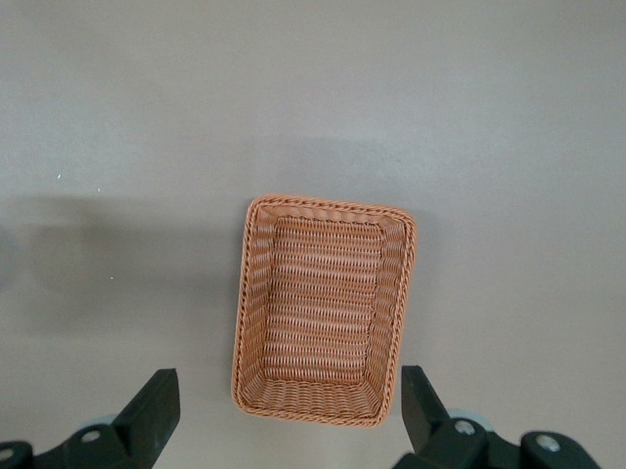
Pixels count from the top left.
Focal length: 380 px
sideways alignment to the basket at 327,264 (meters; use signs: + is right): 0.03
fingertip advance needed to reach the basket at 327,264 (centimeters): 44
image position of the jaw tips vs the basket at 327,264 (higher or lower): lower
